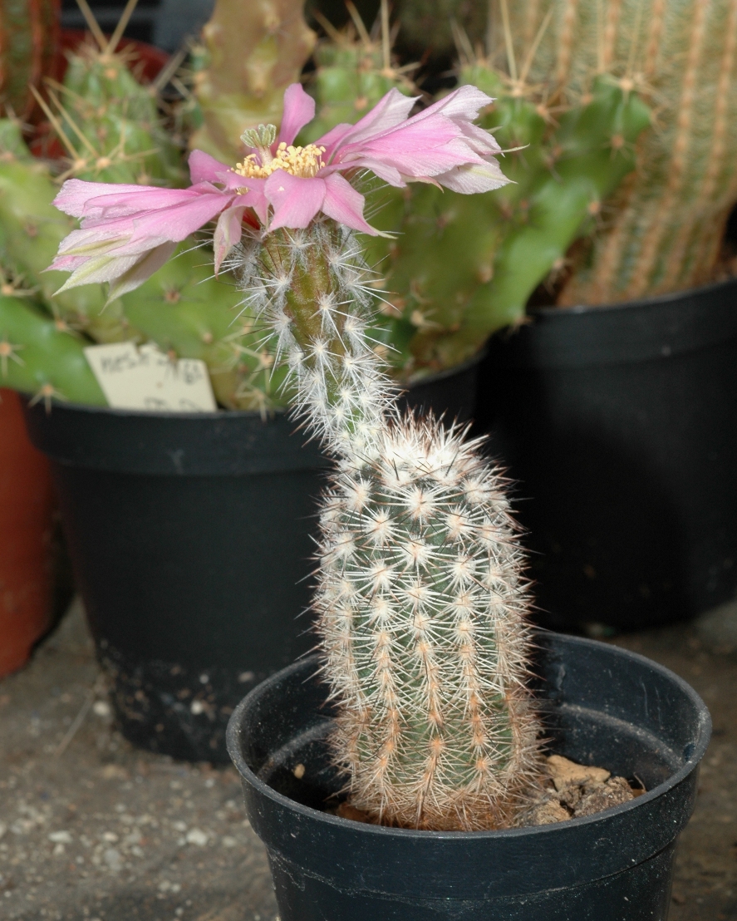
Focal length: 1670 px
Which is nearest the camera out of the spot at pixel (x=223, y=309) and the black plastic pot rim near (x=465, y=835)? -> the black plastic pot rim near (x=465, y=835)
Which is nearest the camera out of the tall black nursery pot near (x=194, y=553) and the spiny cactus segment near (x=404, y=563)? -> the spiny cactus segment
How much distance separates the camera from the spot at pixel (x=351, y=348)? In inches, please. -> roughly 10.8 inches
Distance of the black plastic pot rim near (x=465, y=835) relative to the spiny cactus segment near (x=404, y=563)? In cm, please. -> roughly 4.5 centimetres
